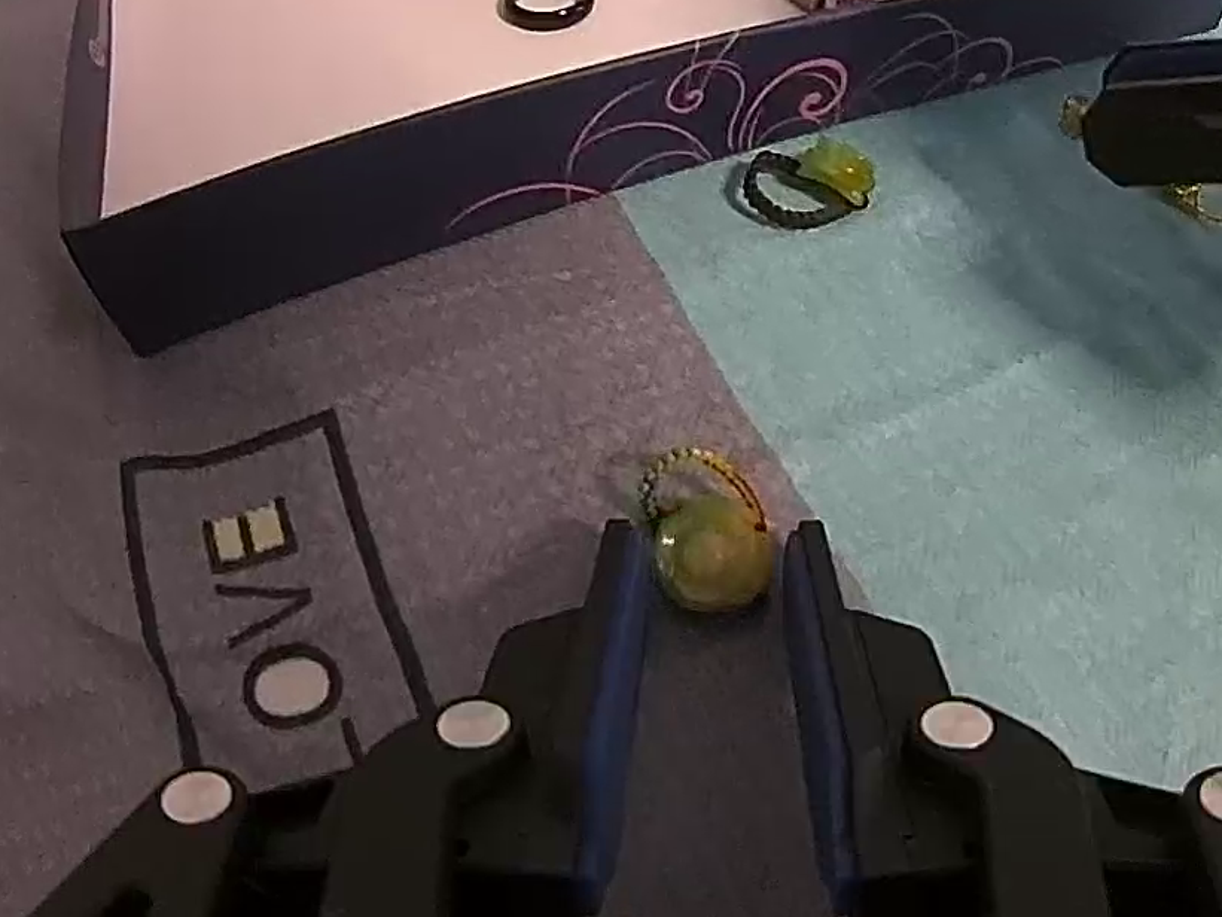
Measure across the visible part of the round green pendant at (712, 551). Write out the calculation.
True span ≈ 1.6 cm
Edge pixels: (712, 494), (712, 612)
Span in the image = 612 - 494 = 118 px
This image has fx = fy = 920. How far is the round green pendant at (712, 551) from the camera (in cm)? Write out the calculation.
Distance = focal length · true span / span in the image = 920 · 1.6 / 118 = 12.5 cm
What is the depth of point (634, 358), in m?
0.15
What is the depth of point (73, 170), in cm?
13.4
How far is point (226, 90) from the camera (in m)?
0.19
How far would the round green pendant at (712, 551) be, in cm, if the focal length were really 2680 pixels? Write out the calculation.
Distance = focal length · true span / span in the image = 2680 · 1.6 / 118 = 36.3 cm
